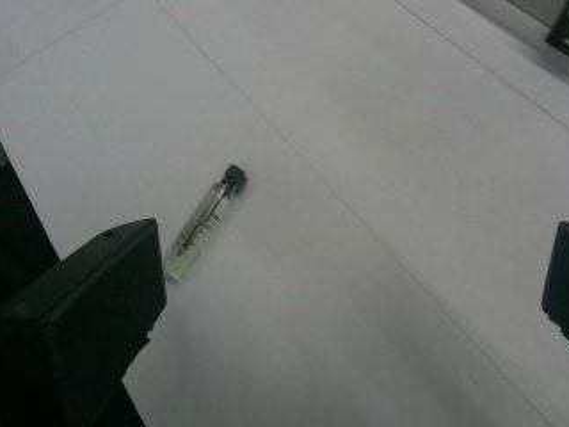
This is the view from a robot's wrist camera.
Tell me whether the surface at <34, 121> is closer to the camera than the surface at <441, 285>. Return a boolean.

false

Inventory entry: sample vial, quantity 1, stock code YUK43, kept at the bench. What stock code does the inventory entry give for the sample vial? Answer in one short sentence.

The stock code for the sample vial is YUK43.

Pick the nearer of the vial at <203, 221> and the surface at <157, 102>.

vial at <203, 221>

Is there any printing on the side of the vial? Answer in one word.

Yes

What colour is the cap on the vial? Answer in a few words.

Black

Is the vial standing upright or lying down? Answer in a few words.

Lying on its side

